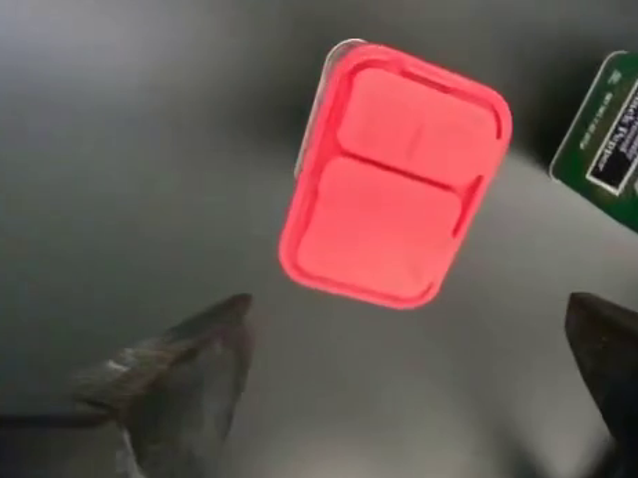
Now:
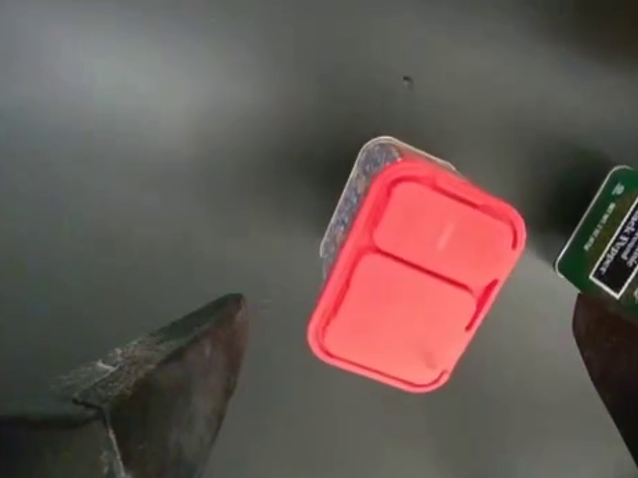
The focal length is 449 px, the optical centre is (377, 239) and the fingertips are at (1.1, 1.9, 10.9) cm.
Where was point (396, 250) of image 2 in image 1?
[364, 150]
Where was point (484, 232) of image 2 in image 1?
[461, 120]
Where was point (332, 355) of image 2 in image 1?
[308, 275]
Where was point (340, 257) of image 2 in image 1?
[305, 166]
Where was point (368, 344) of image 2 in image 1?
[345, 260]
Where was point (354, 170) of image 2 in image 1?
[321, 83]
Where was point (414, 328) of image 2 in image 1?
[394, 237]
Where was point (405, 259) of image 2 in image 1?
[375, 160]
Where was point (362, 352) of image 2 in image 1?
[340, 269]
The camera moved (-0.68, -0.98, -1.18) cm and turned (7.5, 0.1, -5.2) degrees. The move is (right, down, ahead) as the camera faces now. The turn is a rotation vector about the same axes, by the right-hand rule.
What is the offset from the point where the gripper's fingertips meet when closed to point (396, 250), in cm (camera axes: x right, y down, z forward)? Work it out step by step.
In image 1: (364, 150)
Lens distortion: small
With the camera's turn undone = (364, 150) rotated by (-7.5, -0.1, 5.2) degrees = (369, 209)
Shift in y = 209 - 250 = -41 px
Pixels from centre = 209 - 239 = -30 px
Depth = (focal length × move down - pixels from centre × move ahead) / shift = (449 × (-0.98) - (-30) × (-1.18)) / (-41) = (-440.02 - 35.4) / (-41) = -475.42 / (-41) = 11.6 cm
Right of the camera = (x - centre x) × depth / focal length = (396 - 377) × 11.6 / 449 = 0.5 cm
Down from the camera = (y - centre y) × depth / focal length = (250 - 239) × 11.6 / 449 = 0.3 cm
From the fingertips = (right, down, depth) - fingertips = (0.5, 0.3, 11.6) - (1.1, 1.9, 10.9) = (-0.6, -1.6, 0.7) cm
Would the fingertips close on that exact spot? maybe
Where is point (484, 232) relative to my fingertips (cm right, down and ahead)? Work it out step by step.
In image 1: (461, 120)
Lens distortion: small
With the camera's turn undone = (461, 120) rotated by (-7.5, -0.1, 5.2) degrees = (466, 189)
Shift in y = 189 - 232 = -43 px
Pixels from centre = 189 - 239 = -50 px
Depth = (focal length × move down - pixels from centre × move ahead) / shift = (449 × (-0.98) - (-50) × (-1.18)) / (-43) = (-440.02 - 59) / (-43) = -499.02 / (-43) = 11.6 cm
Right of the camera = (x - centre x) × depth / focal length = (484 - 377) × 11.6 / 449 = 2.8 cm
Down from the camera = (y - centre y) × depth / focal length = (232 - 239) × 11.6 / 449 = -0.2 cm
From the fingertips = (right, down, depth) - fingertips = (2.8, -0.2, 11.6) - (1.1, 1.9, 10.9) = (1.7, -2.1, 0.7) cm
Would the fingertips close on that exact spot? maybe
